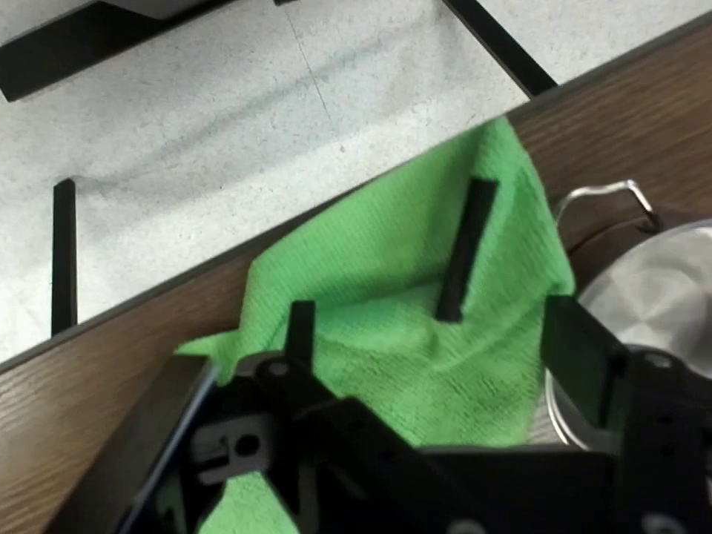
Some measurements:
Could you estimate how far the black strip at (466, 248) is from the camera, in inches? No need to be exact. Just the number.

7

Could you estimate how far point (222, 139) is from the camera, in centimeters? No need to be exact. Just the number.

87

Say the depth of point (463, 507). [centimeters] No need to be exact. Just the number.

7

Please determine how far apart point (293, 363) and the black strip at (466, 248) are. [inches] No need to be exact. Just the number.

3

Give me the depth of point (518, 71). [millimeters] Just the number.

495

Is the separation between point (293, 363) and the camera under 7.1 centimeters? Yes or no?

No.

